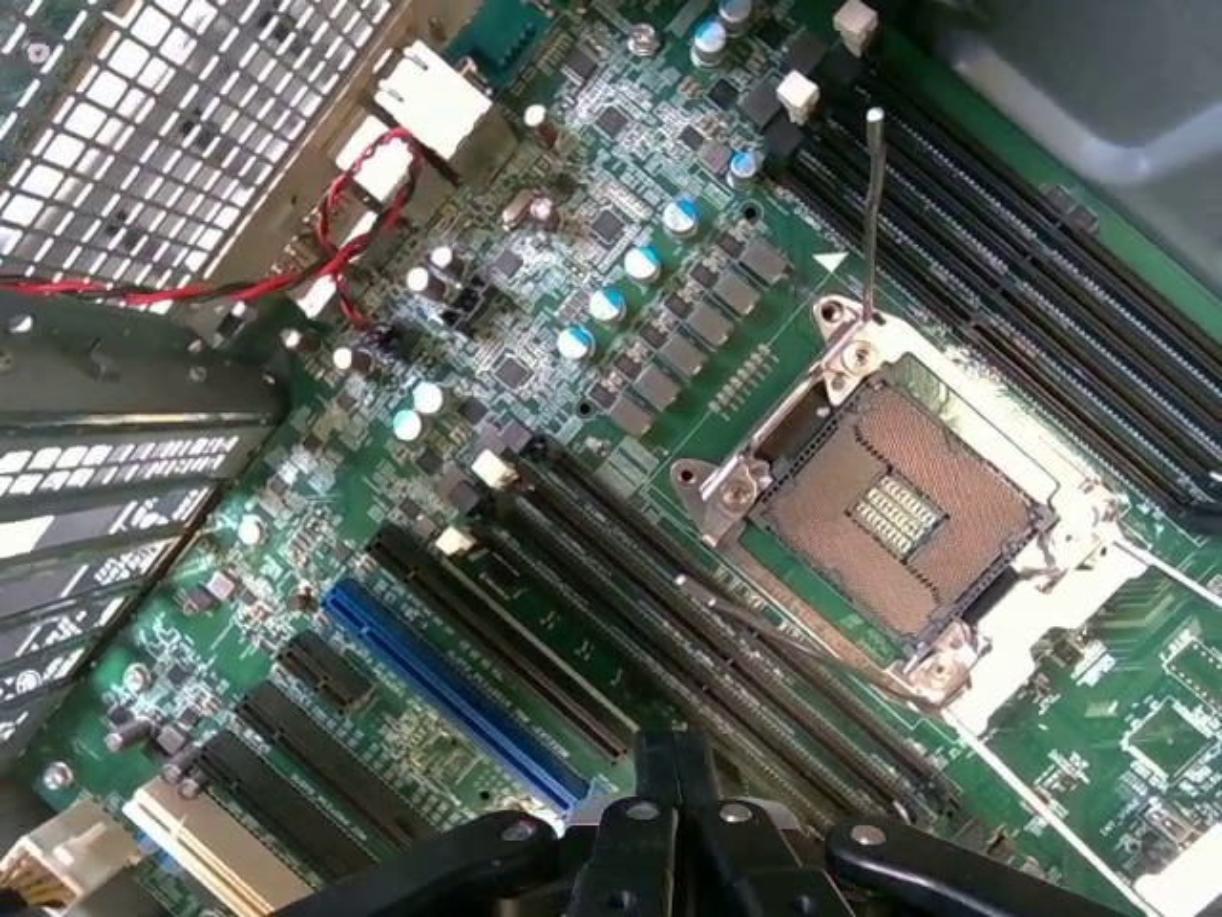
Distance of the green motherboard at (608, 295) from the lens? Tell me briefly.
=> 19.1 cm.
